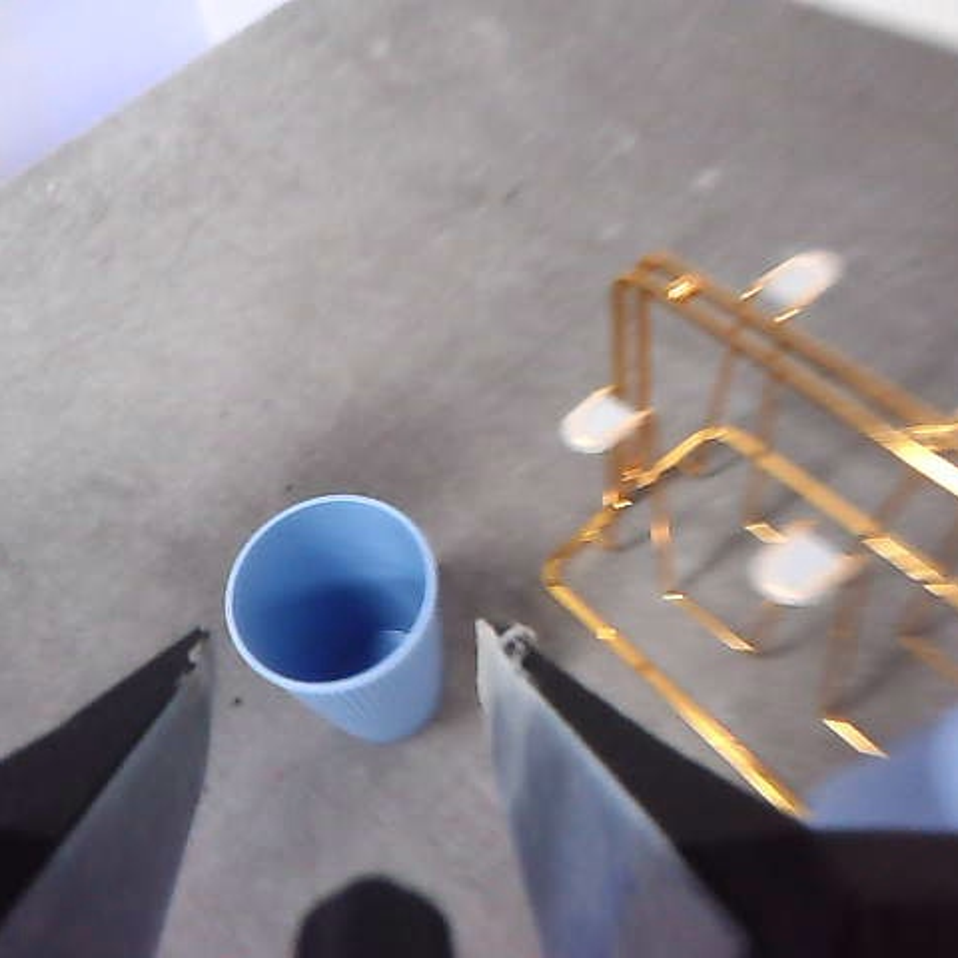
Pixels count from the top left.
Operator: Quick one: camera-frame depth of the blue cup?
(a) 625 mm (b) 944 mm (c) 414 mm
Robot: (c) 414 mm
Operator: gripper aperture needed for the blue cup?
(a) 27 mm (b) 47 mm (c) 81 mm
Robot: (c) 81 mm
